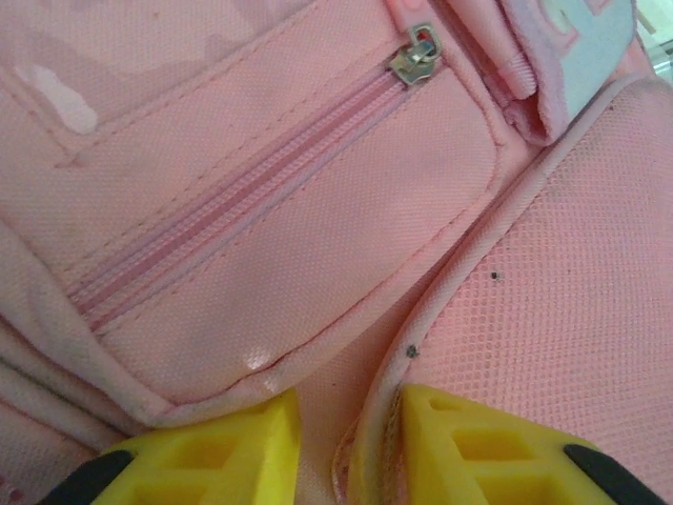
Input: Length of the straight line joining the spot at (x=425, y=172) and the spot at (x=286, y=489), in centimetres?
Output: roughly 7.5 centimetres
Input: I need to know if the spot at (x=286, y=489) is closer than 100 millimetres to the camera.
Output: yes
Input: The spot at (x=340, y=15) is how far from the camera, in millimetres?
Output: roughly 94 millimetres
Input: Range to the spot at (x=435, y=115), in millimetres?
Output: roughly 106 millimetres
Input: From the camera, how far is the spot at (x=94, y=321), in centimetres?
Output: roughly 6.9 centimetres
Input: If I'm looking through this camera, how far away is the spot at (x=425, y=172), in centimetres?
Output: roughly 10.1 centimetres
